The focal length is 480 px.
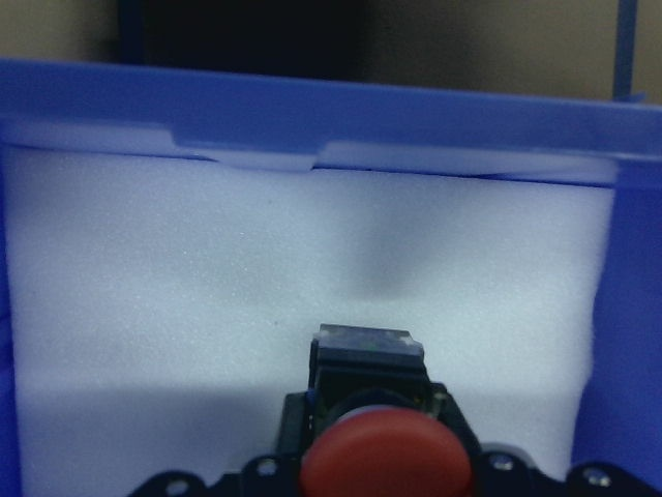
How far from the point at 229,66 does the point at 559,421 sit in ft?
0.76

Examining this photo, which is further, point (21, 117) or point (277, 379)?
point (277, 379)

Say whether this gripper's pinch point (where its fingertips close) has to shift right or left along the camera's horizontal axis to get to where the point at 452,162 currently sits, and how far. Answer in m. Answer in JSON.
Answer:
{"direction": "right", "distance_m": 0.023}

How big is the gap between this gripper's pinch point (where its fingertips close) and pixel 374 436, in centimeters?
5.0

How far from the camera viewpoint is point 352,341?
165mm

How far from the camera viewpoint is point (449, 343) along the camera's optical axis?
0.737 feet

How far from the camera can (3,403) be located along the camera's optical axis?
0.20 m

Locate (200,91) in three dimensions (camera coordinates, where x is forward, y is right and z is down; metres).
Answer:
(0.094, -0.026, -0.031)

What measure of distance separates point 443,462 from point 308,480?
0.102ft

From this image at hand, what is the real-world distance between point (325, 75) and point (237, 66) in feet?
0.14

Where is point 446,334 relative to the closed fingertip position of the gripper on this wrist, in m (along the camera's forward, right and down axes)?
(0.064, 0.041, -0.017)

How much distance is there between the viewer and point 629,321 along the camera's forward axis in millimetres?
214

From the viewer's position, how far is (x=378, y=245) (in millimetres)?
217

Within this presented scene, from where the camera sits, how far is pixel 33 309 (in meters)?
0.21

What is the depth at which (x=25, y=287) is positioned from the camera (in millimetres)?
205

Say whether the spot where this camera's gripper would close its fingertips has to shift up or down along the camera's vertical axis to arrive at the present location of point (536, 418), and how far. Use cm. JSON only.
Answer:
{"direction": "down", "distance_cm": 2.5}

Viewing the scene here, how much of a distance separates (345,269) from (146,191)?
0.09 meters

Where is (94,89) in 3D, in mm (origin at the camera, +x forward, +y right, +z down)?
(93, -46, -31)

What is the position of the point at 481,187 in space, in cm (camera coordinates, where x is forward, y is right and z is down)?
(21.6, 6.7, -2.7)

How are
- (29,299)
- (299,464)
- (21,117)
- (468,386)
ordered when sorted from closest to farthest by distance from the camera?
(21,117) < (299,464) < (29,299) < (468,386)

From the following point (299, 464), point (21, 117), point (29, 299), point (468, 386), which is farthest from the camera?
point (468, 386)

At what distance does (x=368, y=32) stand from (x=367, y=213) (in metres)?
0.09

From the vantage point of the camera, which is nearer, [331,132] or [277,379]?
[331,132]

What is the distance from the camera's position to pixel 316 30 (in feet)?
0.74

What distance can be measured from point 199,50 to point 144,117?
0.14m

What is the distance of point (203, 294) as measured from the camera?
0.699 ft
